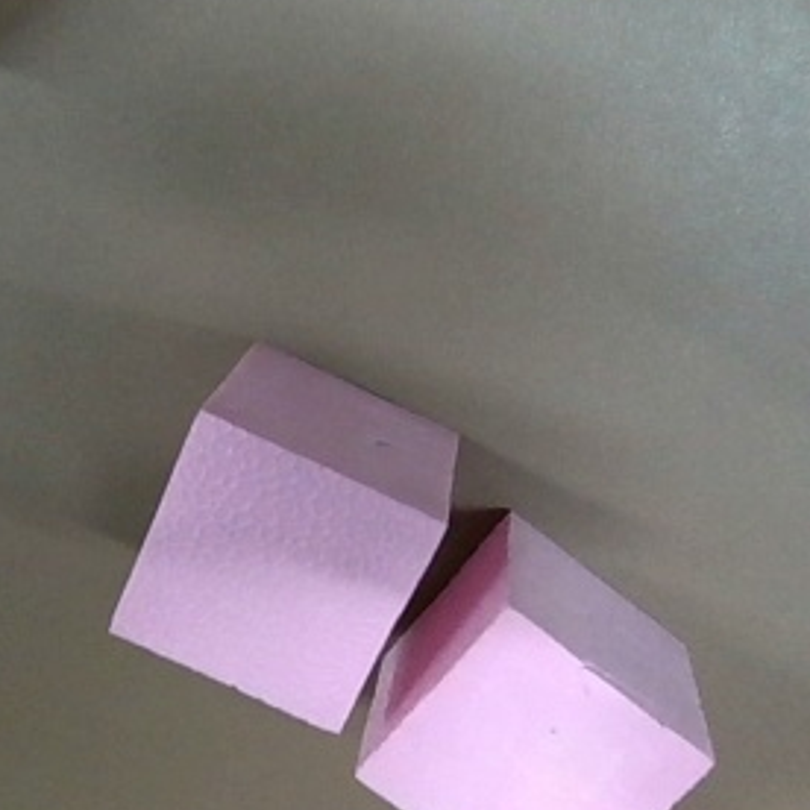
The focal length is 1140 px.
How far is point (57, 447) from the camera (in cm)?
31.9
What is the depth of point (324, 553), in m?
0.249
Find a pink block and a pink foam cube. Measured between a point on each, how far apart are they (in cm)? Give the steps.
Pink block: pixel (538, 732), depth ≈ 25.9 cm
Pink foam cube: pixel (303, 515), depth ≈ 24.7 cm
Difference in the image plane ≈ 7.3 cm
Depth difference = 25.9 − 24.7 = 1.2 cm
Distance = √(difference in the image plane² + depth difference²) = √(7.3² + 1.2²) = 7.4 cm
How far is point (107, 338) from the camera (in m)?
0.308
